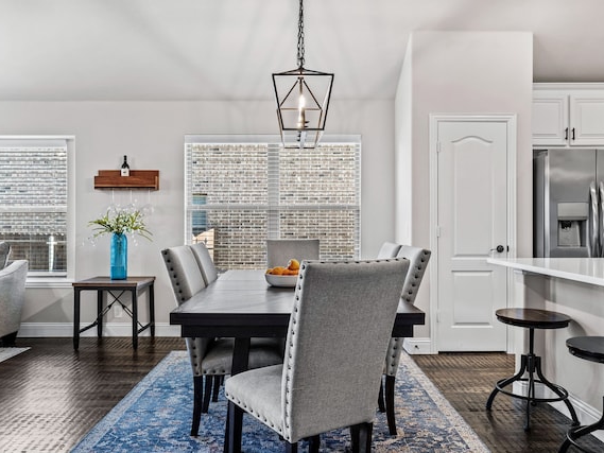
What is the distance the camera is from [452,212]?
424 cm

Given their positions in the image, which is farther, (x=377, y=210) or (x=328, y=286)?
(x=377, y=210)

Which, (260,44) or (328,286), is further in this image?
(260,44)

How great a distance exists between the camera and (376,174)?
493 centimetres

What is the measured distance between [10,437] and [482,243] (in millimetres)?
3582

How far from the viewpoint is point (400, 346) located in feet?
8.62

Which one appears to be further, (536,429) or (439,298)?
(439,298)

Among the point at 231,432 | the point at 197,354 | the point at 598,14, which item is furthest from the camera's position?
the point at 598,14

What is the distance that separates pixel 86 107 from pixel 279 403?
13.6 ft

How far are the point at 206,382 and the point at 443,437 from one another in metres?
1.29

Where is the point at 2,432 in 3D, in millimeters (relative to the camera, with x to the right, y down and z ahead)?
(-1573, 1082, 2613)

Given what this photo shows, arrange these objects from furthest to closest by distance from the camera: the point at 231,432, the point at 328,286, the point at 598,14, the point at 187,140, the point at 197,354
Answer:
the point at 187,140, the point at 598,14, the point at 197,354, the point at 231,432, the point at 328,286

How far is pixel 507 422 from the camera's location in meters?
2.76

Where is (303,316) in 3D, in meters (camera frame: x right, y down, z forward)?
(0.00, 0.28, 1.58)

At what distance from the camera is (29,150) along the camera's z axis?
4975mm

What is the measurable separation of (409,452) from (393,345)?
0.51m

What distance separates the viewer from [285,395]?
1.66 m

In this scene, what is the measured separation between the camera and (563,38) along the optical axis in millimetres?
4263

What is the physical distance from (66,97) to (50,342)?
233 cm

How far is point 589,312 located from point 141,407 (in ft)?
8.33

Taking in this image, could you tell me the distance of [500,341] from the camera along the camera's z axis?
14.0 feet

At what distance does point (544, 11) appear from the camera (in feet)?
13.2

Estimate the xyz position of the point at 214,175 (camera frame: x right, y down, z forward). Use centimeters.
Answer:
(-86, -51, 497)
